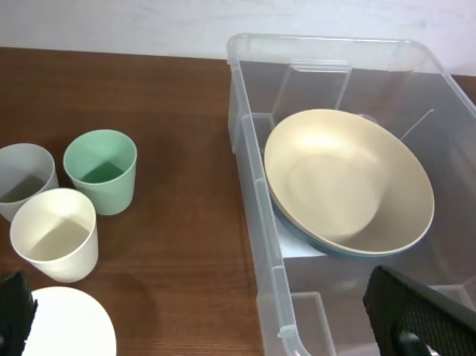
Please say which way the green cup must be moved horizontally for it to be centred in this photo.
Right
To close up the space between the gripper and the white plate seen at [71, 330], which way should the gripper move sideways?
Left
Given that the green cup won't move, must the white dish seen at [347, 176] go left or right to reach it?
Left
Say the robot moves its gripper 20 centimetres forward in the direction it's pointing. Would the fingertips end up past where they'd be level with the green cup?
No
